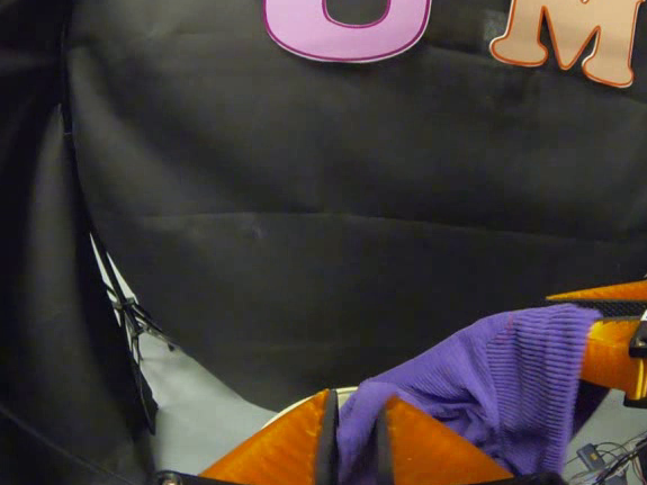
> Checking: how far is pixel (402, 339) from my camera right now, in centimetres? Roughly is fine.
83cm
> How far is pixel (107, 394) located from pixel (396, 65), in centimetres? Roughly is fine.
93cm
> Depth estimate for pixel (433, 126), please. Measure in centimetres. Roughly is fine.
53cm
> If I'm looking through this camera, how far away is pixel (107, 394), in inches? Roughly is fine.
25in
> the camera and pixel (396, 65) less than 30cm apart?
no
